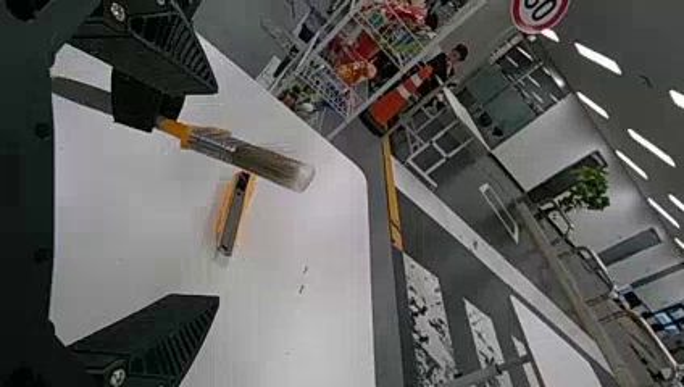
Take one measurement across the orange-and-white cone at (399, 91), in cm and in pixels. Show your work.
True size ≈ 61.6 cm
Endpoints: (375, 120), (420, 69)
Size in pixels = √((420 − 375)² + (120 − 69)²) = 68 px
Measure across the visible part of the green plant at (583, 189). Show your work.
True size ≈ 79.1 cm
Endpoints: (582, 168), (584, 208)
Size in pixels = √((584 − 582)² + (208 − 168)²) = 40 px
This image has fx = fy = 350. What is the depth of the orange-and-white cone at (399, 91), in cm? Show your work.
Distance from the camera = focal length × true size ÷ size in pixels = 350 × 61.6 ÷ 68 = 317.1 cm
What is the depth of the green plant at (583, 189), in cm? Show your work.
Distance from the camera = focal length × true size ÷ size in pixels = 350 × 79.1 ÷ 40 = 692.1 cm
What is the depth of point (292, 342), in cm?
41.4
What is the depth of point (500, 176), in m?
6.942
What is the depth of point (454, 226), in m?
3.581
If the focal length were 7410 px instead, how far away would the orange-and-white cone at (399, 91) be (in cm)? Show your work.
Distance from the camera = focal length × true size ÷ size in pixels = 7410 × 61.6 ÷ 68 = 6712.6 cm
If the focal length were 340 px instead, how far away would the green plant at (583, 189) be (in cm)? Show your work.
Distance from the camera = focal length × true size ÷ size in pixels = 340 × 79.1 ÷ 40 = 672.3 cm
